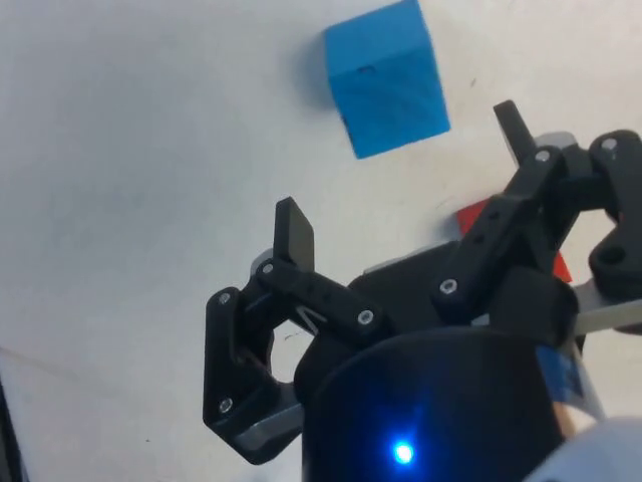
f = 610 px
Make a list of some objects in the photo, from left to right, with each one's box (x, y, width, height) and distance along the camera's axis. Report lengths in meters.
1. blue cube: [325, 0, 124, 159]; 0.281 m
2. red block: [456, 200, 116, 83]; 0.394 m

